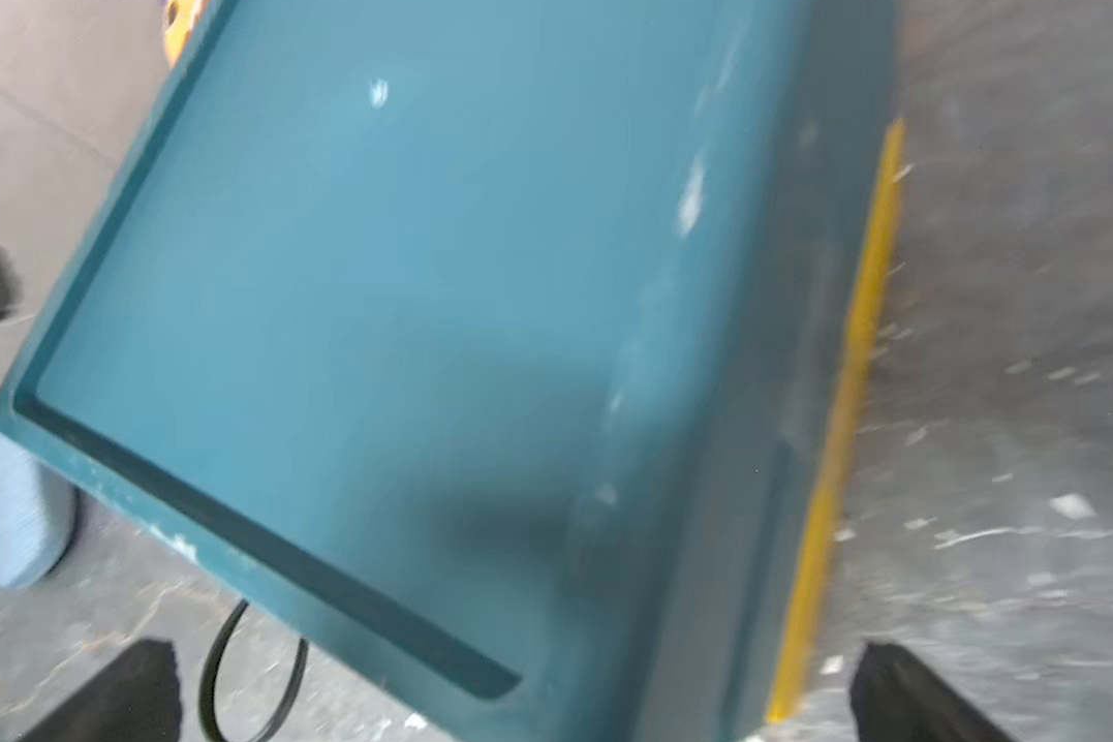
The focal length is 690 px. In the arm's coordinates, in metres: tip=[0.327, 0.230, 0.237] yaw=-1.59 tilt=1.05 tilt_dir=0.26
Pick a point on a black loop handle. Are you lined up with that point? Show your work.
Black loop handle: pixel (207, 690)
Where the gripper would land, going straight down: (532, 672)
Error right in the picture ≈ -0.307 m
Error up in the picture ≈ 0.001 m
Picture right, in the arm's axes = (cos(yaw), sin(yaw)) = (cos(-1.59), sin(-1.59)) = (-0.019, -1.000)
Picture up, in the arm's axes = (-sin(yaw), cos(yaw)) = (1.000, -0.019)
Move = error right * picture right + error up * picture up = -0.307 * (-0.019, -1.000) + 0.001 * (1.000, -0.019) = (0.007, 0.307) m
Target = tip + move = (0.327, 0.230) + (0.007, 0.307) = (0.334, 0.537) m
Length of the move = sqrt(0.007^2 + 0.307^2) = 0.307 m
Lined up (within 0.02 m)? 0.307 >= 0.02, so no
